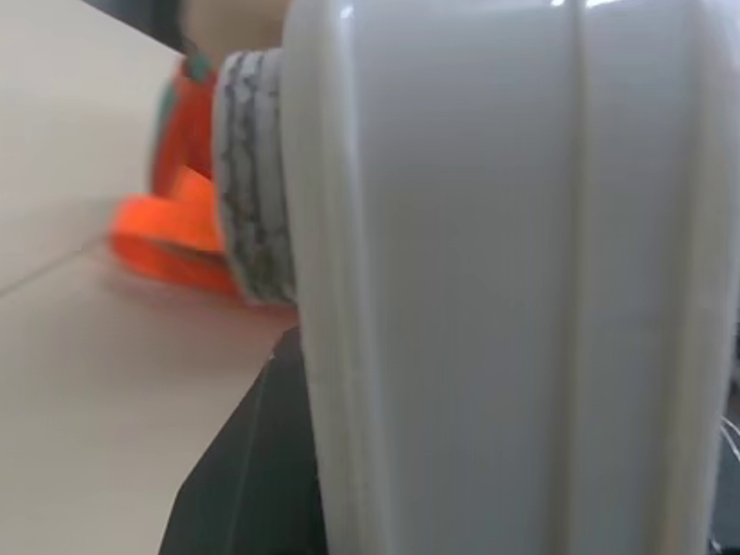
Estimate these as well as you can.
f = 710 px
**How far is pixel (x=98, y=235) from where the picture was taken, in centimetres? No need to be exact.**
About 42cm.

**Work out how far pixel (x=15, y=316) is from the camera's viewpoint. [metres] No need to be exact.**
Around 0.35m.

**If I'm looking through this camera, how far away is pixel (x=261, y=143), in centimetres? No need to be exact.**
The camera is 6cm from pixel (x=261, y=143).

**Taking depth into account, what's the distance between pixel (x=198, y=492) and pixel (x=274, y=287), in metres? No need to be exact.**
0.02m or so.

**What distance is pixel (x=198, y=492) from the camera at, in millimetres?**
About 65mm from the camera.

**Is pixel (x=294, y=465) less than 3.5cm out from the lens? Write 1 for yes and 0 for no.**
0

